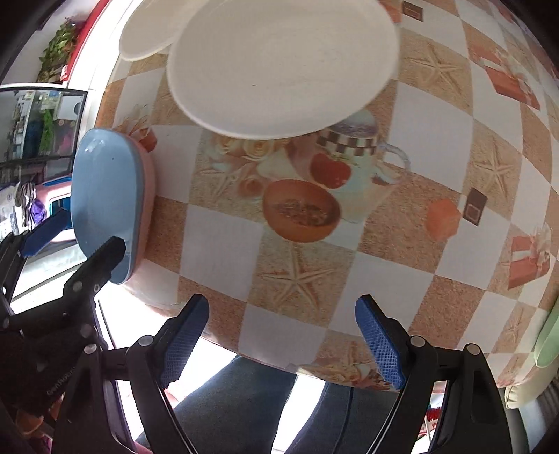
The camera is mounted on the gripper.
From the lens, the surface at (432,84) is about 11 centimetres away.
